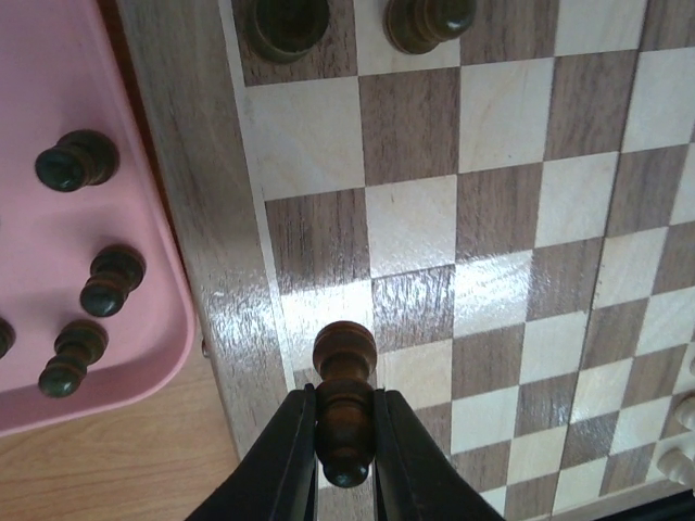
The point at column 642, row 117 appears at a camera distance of 13.7 cm.
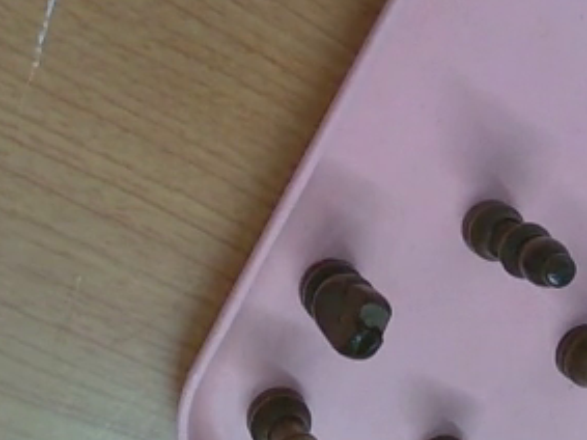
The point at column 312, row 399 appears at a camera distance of 22.4 cm.
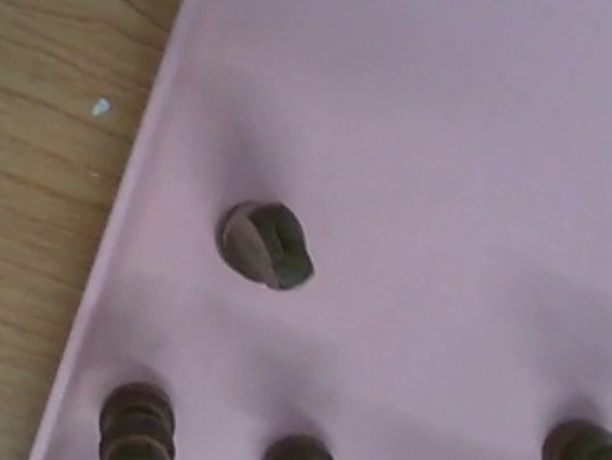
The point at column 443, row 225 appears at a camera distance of 19.5 cm.
